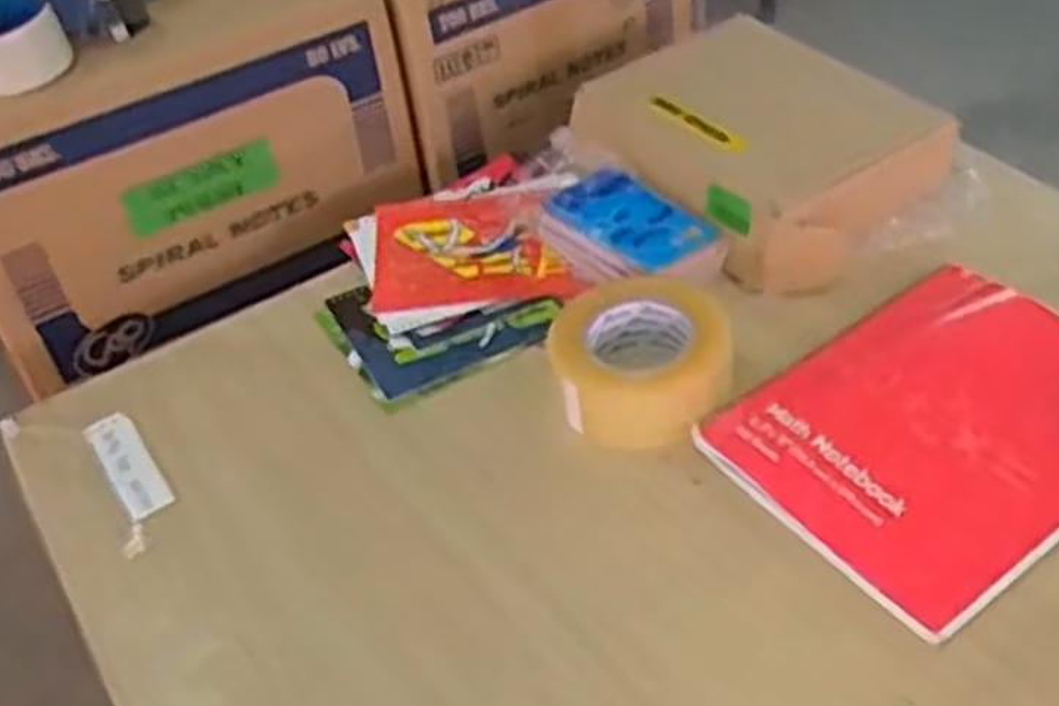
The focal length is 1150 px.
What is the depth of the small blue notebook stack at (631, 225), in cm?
94.4
